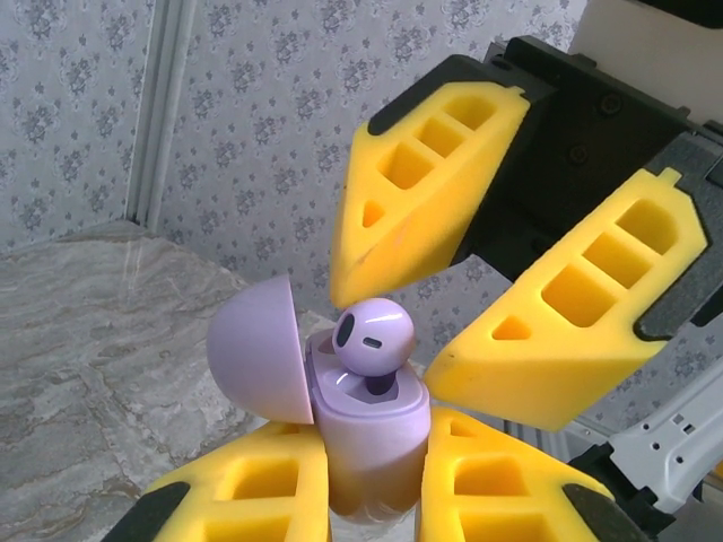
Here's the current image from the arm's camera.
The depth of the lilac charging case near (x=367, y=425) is 71 mm.
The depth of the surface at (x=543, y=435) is 656 mm.
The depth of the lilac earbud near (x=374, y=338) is 83 mm.
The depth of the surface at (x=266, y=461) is 69 mm.
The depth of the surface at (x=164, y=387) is 485 mm.
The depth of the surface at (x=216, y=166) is 767 mm.
